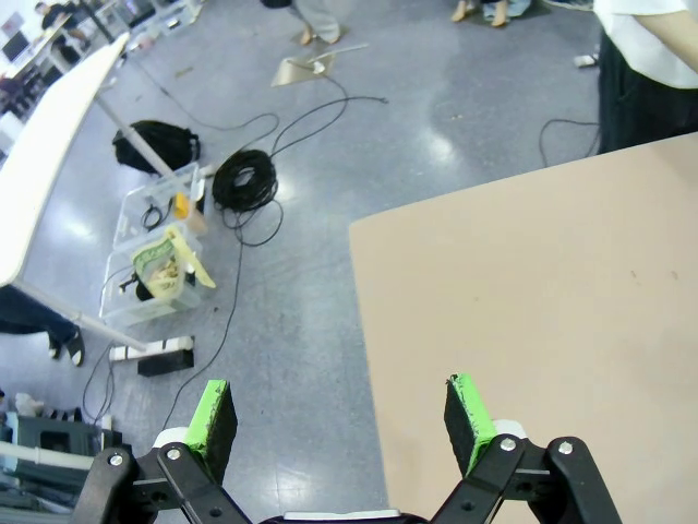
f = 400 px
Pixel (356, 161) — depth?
1718 millimetres
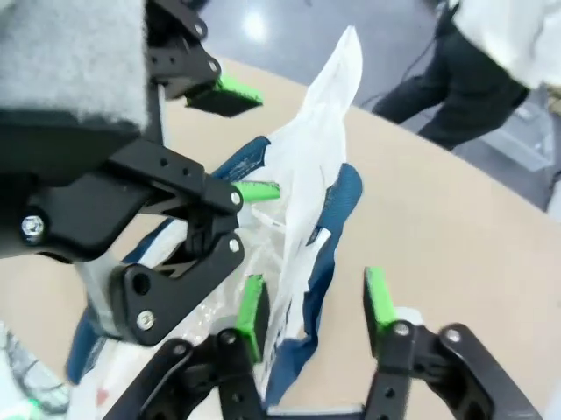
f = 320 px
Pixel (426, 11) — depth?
2040 millimetres
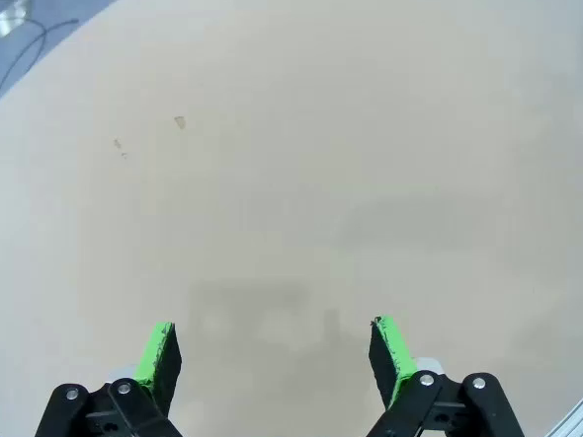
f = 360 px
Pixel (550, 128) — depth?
258 millimetres
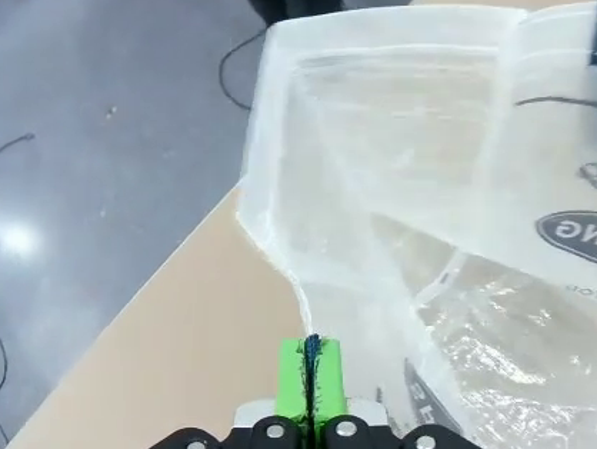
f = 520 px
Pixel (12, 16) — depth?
1984 millimetres
